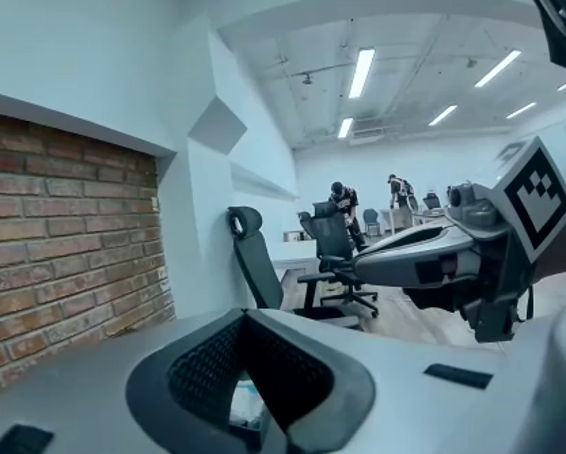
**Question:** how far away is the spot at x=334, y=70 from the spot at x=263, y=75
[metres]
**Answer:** 1.19 meters

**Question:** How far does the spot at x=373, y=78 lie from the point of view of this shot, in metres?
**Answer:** 3.18 meters

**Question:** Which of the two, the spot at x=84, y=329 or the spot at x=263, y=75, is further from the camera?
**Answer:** the spot at x=263, y=75

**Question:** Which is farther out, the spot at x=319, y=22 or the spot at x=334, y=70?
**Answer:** the spot at x=334, y=70

